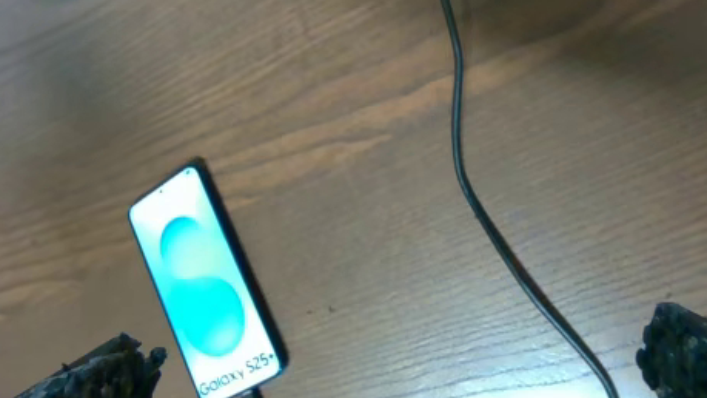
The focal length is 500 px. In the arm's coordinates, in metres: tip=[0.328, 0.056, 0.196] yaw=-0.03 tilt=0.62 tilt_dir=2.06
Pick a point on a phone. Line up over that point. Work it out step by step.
Phone: at (224, 330)
Where the gripper would land: (497, 280)
Gap right in the picture ~ -0.181 m
Gap up in the picture ~ -0.039 m
Picture right, in the arm's axes = (cos(yaw), sin(yaw)) = (cos(-0.03), sin(-0.03)) = (1.000, -0.030)
Picture up, in the arm's axes = (-sin(yaw), cos(yaw)) = (0.030, 1.000)
Move = gap right * picture right + gap up * picture up = -0.181 * (1.000, -0.030) + (-0.039) * (0.030, 1.000) = (-0.182, -0.034) m
Goal = tip + move = (0.328, 0.056) + (-0.182, -0.034) = (0.146, 0.022) m
Distance to move = sqrt((-0.182)**2 + (-0.034)**2) = 0.185 m
Lined up before the move (within 0.02 m)? 0.185 >= 0.02, so no
